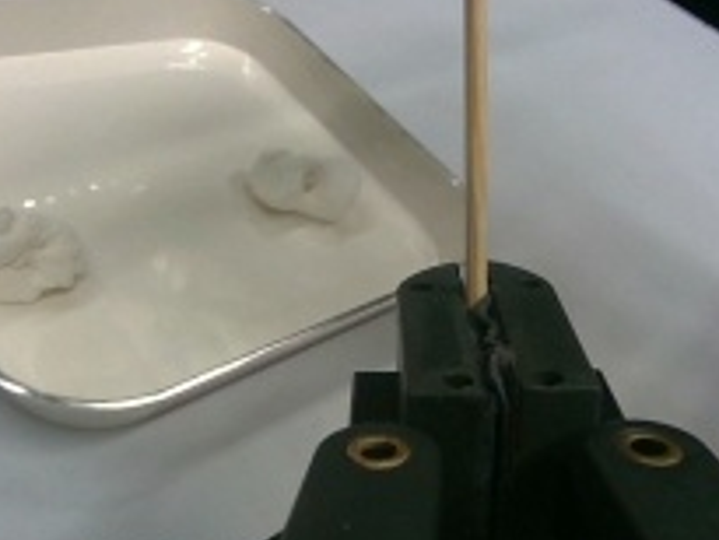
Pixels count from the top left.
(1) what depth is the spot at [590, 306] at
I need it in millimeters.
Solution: 251
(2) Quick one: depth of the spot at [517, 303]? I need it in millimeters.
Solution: 96
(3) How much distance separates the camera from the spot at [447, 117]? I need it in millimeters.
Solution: 307
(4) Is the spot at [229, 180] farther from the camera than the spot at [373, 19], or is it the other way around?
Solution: spot at [373, 19]
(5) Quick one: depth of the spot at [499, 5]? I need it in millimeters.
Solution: 406
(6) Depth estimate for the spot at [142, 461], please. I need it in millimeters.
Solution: 166
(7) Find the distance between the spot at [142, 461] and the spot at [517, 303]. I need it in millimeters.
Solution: 104
